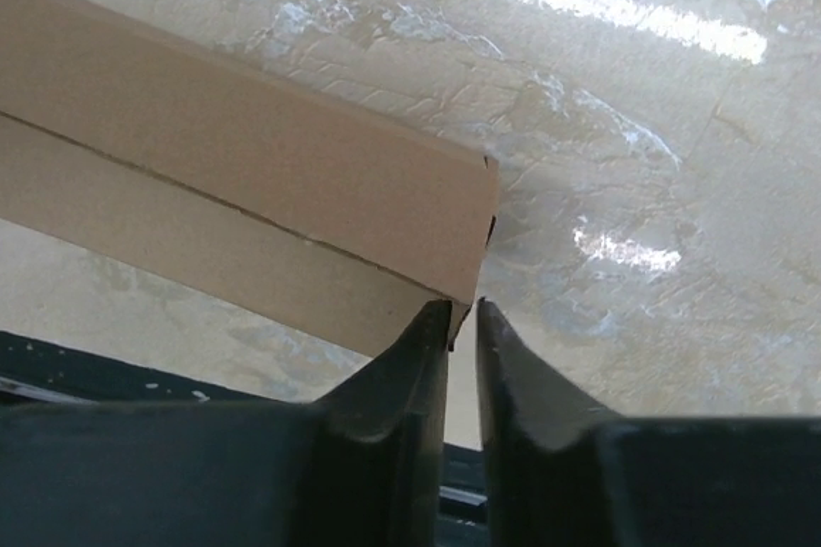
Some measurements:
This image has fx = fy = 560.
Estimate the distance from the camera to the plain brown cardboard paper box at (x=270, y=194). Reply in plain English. The camera is 14.6cm from the plain brown cardboard paper box at (x=270, y=194).
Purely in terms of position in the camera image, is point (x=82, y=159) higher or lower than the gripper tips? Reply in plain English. Point (x=82, y=159) is higher in the camera image.
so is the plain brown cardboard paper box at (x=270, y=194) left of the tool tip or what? yep
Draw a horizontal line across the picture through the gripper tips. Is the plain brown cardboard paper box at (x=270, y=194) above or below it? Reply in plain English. The plain brown cardboard paper box at (x=270, y=194) appears above the gripper tips in the picture.
